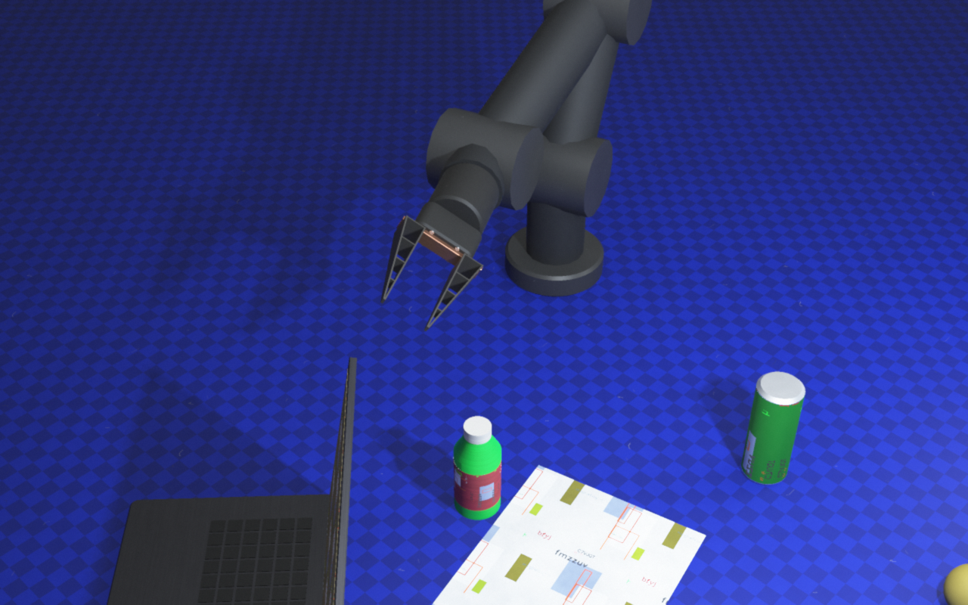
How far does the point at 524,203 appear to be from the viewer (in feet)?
5.11

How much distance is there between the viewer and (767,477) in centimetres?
142.3

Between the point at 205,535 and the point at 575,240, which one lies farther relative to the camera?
the point at 575,240

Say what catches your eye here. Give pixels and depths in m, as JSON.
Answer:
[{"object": "bottle", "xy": [477, 470], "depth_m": 1.342}]

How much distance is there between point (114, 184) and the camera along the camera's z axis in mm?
1921

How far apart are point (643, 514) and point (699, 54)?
1132mm

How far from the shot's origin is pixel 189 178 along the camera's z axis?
6.346ft

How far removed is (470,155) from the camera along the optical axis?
1.48 m

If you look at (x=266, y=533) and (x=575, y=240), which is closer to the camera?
(x=266, y=533)

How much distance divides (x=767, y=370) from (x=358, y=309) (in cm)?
54.6

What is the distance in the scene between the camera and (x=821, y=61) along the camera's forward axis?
2.25 metres

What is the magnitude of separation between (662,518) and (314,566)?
15.27 inches

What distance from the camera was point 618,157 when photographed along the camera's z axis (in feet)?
6.53

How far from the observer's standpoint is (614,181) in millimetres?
1936

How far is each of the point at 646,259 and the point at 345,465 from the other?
74.4 cm

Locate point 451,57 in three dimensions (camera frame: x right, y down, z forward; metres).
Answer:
(-0.060, -0.445, 2.255)

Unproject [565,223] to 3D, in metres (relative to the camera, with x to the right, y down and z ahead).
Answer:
(0.109, -0.106, 1.664)

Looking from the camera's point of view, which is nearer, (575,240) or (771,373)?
(771,373)
